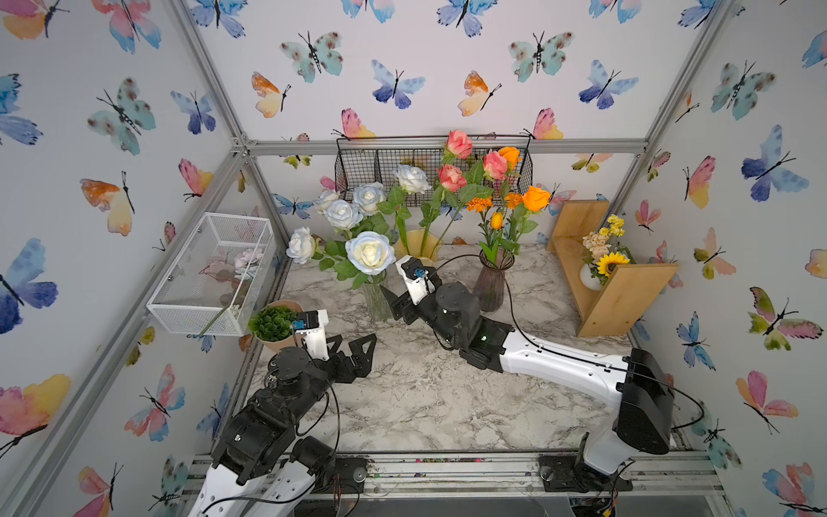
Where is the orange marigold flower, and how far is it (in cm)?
(478, 205), 84.8 cm
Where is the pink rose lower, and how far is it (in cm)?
(495, 163), 78.1 cm
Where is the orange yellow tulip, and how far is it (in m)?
(498, 220), 0.861 m
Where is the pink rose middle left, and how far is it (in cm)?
(452, 177), 81.6 cm
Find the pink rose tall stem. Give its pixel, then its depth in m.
(459, 142), 0.810 m
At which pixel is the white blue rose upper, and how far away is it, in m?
(302, 247), 0.718 m
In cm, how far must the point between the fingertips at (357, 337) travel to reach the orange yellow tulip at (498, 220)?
47.0
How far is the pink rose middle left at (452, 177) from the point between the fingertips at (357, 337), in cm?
45.1
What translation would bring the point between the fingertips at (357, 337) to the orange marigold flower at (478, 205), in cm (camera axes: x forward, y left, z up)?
17.0, -28.1, 31.3
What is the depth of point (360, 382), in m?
0.899
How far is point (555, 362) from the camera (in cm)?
49.8
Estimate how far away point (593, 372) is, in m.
0.464
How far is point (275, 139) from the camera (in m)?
0.955
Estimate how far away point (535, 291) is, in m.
1.100
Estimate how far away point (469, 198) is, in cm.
85.0
